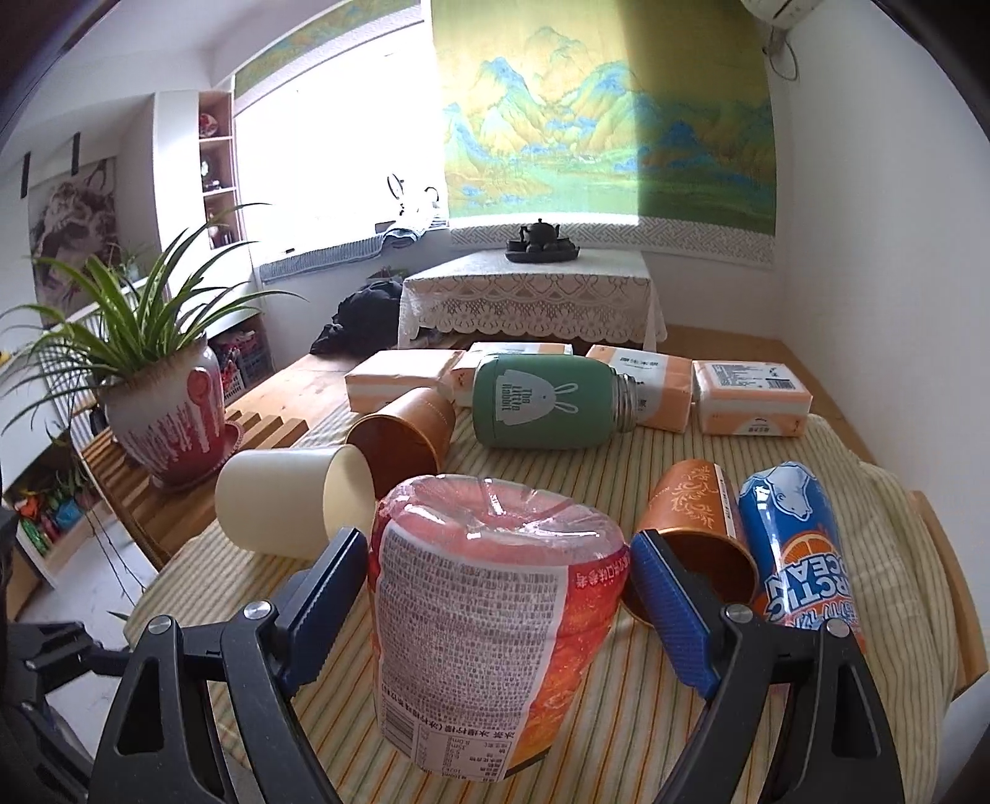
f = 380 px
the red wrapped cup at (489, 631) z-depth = 8.4 cm.
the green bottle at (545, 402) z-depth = 27.6 cm.
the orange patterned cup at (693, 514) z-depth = 15.8 cm.
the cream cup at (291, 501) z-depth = 19.1 cm.
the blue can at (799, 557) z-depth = 13.1 cm.
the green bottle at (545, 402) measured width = 7.3 cm.
